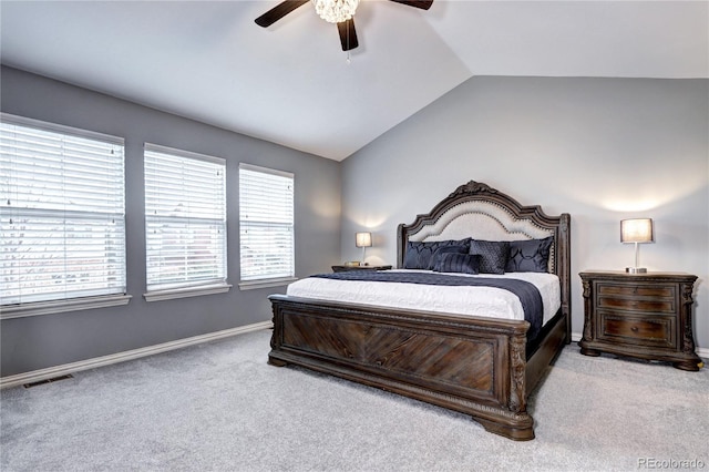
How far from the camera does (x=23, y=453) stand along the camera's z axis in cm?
192

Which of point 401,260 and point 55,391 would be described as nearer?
point 55,391

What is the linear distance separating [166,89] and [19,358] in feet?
8.43

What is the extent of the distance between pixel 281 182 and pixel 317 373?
2865 mm

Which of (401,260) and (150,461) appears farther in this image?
(401,260)

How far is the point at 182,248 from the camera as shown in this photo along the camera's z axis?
4012 mm

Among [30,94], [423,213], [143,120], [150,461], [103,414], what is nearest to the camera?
[150,461]

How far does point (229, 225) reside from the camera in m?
4.47

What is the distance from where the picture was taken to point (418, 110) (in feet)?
17.1

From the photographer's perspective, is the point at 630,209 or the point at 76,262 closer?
the point at 76,262

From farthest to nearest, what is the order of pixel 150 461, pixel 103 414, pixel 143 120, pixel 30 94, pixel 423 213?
1. pixel 423 213
2. pixel 143 120
3. pixel 30 94
4. pixel 103 414
5. pixel 150 461

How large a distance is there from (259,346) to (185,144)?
7.61 feet

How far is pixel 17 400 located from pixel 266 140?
3540mm

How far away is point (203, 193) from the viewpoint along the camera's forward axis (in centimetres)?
421

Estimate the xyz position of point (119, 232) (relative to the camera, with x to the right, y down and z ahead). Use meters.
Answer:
(-2.21, -0.04, 3.49)

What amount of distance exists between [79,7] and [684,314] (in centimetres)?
524

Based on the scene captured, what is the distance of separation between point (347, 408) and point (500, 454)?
953 mm

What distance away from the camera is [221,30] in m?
3.04

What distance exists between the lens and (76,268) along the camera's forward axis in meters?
3.23

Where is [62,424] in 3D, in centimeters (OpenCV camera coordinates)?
(-176, 114, 224)

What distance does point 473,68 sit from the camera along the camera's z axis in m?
4.52

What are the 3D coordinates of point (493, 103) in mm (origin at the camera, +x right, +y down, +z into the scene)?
(1730, -1647, 4629)

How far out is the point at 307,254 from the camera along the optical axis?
548 cm
